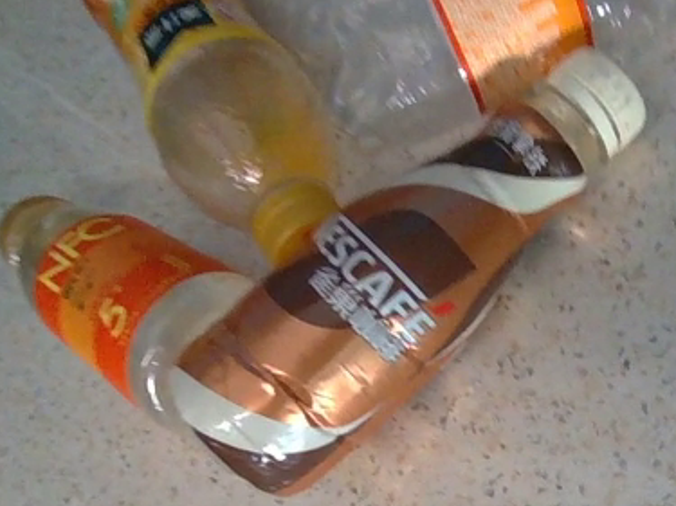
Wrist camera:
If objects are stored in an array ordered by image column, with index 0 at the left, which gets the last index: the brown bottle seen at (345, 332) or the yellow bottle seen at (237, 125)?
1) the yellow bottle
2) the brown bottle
2)
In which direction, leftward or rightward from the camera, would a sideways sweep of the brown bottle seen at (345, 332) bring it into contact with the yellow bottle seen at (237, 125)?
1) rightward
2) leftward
2)
